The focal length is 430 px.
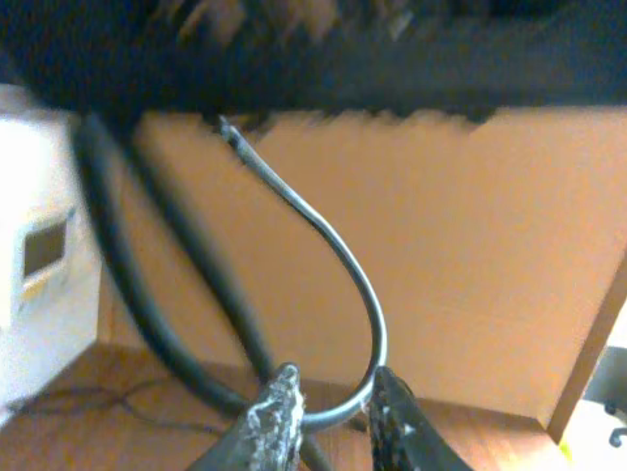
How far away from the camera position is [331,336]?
0.733m

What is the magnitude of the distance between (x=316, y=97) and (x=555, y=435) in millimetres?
878

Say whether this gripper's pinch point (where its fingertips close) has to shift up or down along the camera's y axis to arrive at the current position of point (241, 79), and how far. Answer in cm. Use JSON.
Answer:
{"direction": "up", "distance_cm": 5.3}

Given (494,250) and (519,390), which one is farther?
(519,390)

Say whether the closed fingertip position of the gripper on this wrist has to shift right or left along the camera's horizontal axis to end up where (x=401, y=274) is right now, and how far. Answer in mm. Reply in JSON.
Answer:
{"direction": "right", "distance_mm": 140}

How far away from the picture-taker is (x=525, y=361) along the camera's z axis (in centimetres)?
72.0

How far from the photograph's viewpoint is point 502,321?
2.308 ft

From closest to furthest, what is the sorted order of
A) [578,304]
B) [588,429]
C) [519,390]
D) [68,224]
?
[68,224] < [578,304] < [519,390] < [588,429]

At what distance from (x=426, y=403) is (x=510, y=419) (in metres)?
0.155

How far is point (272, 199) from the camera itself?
2.229 feet

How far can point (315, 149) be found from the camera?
652 mm

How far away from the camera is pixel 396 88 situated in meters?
0.052

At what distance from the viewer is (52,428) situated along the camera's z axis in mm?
552

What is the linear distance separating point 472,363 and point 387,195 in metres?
0.337

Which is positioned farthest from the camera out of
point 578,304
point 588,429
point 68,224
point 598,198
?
point 588,429

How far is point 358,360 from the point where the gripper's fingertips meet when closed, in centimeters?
67.5

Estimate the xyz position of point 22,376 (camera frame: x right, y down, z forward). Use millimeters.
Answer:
(-374, 181, 569)

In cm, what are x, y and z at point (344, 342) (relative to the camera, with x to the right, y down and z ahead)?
(5.4, 18.4, 73.3)

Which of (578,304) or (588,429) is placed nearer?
(578,304)

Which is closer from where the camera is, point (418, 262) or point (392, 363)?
point (418, 262)

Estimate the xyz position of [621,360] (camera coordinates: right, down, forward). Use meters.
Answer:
(1.866, 0.758, 2.425)

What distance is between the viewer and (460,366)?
28.80 inches

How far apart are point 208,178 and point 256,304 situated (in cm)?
22.2

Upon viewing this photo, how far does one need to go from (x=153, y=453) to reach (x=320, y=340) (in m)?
0.303

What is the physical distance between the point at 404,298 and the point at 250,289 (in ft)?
0.852

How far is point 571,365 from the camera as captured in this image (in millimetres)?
715

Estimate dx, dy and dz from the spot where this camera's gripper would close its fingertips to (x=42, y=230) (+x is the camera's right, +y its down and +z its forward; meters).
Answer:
(-0.326, -0.039, 0.427)
